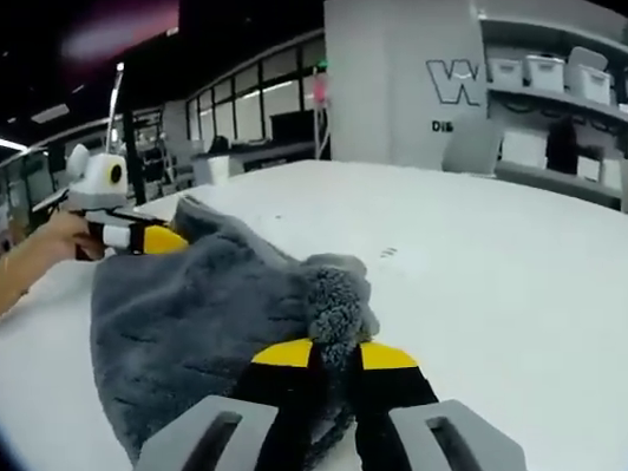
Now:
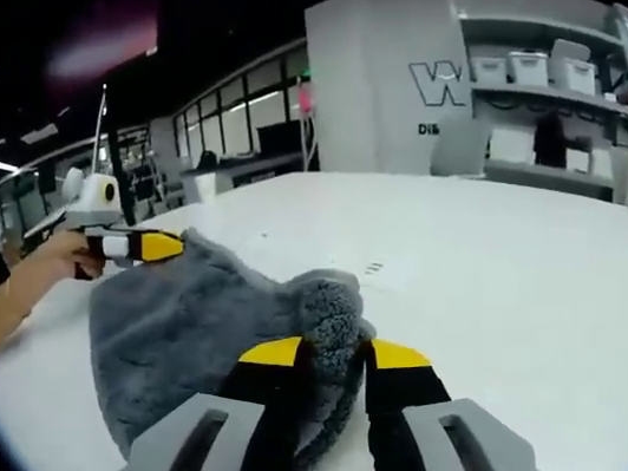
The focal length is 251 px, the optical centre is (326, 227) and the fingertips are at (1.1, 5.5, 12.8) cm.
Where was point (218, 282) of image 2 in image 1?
[227, 255]
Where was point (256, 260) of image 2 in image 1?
[269, 238]
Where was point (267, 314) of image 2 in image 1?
[279, 295]
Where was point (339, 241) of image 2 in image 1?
[352, 226]
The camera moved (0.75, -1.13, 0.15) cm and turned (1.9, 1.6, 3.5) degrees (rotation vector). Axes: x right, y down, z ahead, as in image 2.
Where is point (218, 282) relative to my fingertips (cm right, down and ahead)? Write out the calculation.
In image 1: (227, 255)
Lens distortion: too large to triangulate
Depth ≈ 17.0 cm
Right of the camera ≈ -7.9 cm
Down from the camera ≈ 4.1 cm
Offset = (right, down, depth) − fingertips = (-7.9, 4.1, 17.0) − (1.1, 5.5, 12.8) = (-9.0, -1.4, 4.2) cm
Between the fingers? no
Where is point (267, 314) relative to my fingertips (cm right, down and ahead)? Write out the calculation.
In image 1: (279, 295)
Lens distortion: too large to triangulate
Depth ≈ 14.4 cm
Right of the camera ≈ -3.6 cm
Down from the camera ≈ 5.3 cm
Offset = (right, down, depth) − fingertips = (-3.6, 5.3, 14.4) − (1.1, 5.5, 12.8) = (-4.7, -0.2, 1.6) cm
Between the fingers? no
